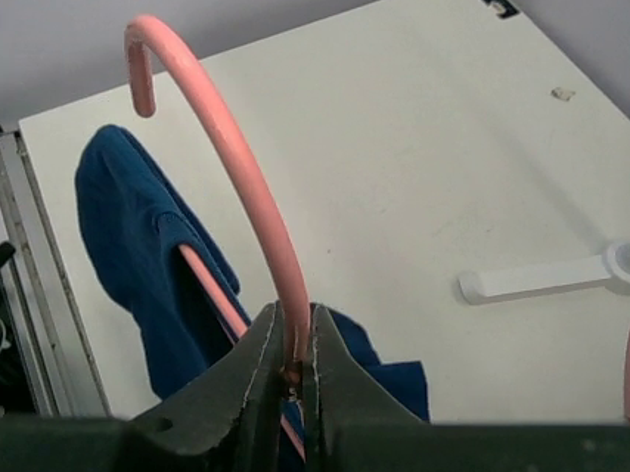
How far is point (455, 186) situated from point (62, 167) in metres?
0.464

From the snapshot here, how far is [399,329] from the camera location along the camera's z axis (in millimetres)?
586

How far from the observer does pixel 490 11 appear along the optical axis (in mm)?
836

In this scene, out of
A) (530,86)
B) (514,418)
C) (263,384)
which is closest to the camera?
(263,384)

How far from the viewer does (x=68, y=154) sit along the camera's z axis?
69.9 centimetres

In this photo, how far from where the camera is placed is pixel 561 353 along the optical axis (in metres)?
0.572

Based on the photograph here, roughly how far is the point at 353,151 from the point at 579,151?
0.909ft

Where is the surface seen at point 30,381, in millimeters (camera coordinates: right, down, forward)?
(-277, 141, 558)

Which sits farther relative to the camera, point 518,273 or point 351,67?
point 351,67

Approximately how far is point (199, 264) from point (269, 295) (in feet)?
1.326

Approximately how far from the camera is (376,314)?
0.594 metres

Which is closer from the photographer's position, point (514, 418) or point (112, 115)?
point (514, 418)

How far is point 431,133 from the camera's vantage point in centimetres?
71.8

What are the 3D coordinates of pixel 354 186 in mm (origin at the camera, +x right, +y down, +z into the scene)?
(47, -57, 677)

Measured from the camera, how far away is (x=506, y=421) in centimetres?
53.8

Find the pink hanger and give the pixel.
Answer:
(236, 148)

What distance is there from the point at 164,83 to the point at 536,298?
52.8cm

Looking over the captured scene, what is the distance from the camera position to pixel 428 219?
654mm
